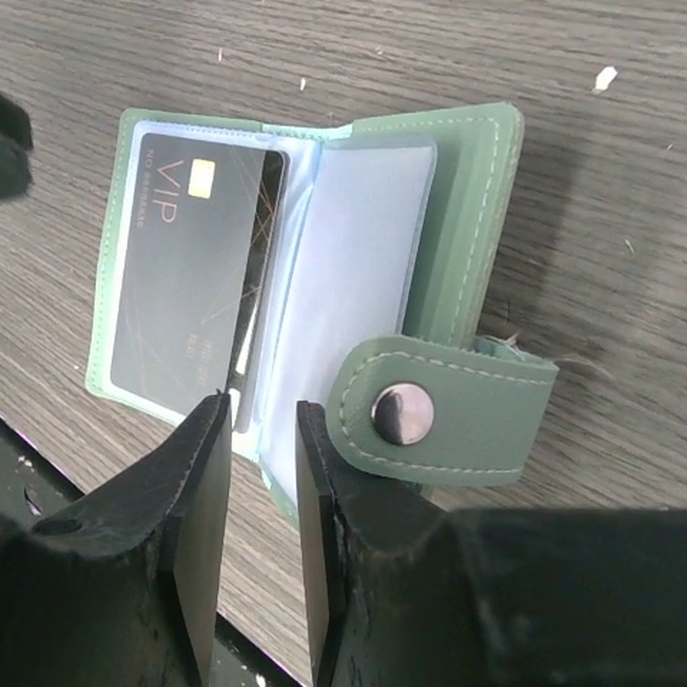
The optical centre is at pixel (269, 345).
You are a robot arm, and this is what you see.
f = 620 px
Hey, could you tell me where the dark credit card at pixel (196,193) sits relative to the gripper camera? Give me x, y, z in centimetres, with the axes defined as x right, y down, z forward.
=> (-2.2, -4.7, 18.9)
